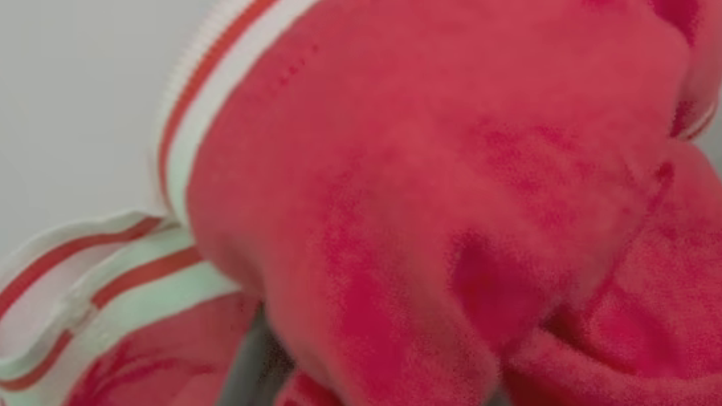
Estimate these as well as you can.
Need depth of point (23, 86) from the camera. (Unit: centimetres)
Approximately 42.5 centimetres
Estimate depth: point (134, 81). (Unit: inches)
Approximately 18.0 inches
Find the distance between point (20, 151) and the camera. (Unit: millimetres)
Approximately 446 millimetres
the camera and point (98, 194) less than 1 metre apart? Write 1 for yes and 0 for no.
1
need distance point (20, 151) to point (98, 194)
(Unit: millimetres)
Approximately 64 millimetres
